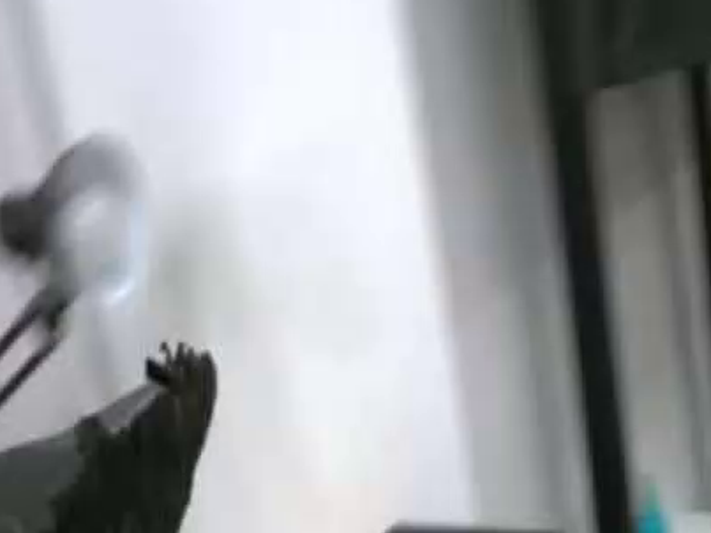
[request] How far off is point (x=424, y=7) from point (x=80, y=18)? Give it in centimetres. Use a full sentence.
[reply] The Euclidean distance from point (x=80, y=18) to point (x=424, y=7) measures 46.4 cm.
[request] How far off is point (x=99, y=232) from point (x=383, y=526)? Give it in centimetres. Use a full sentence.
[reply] The Euclidean distance from point (x=383, y=526) to point (x=99, y=232) measures 37.6 cm.
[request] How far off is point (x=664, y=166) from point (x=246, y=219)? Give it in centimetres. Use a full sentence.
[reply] The Euclidean distance from point (x=246, y=219) to point (x=664, y=166) measures 62.8 cm.
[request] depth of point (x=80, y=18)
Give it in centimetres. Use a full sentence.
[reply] Relative to the camera, point (x=80, y=18) sits at a depth of 109.8 cm.
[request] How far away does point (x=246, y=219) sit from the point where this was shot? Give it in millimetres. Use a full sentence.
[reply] Seen from the camera, point (x=246, y=219) lies at a depth of 1016 mm.
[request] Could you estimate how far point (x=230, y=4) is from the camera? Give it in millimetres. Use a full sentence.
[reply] The range from the camera to point (x=230, y=4) is 959 mm.
